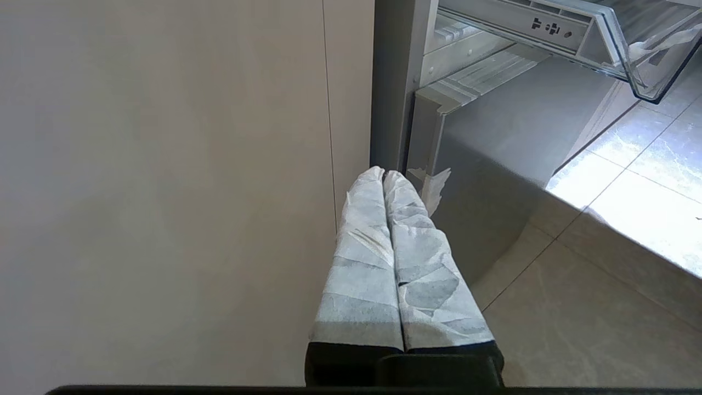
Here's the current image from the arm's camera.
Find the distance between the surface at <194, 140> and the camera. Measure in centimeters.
31.7 cm

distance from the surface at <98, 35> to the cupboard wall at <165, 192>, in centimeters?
14.0 cm

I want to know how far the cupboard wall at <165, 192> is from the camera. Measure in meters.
0.328 m

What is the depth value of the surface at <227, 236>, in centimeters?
40.9 cm

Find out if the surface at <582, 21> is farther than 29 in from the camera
no

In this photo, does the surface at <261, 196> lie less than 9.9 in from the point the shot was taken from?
no

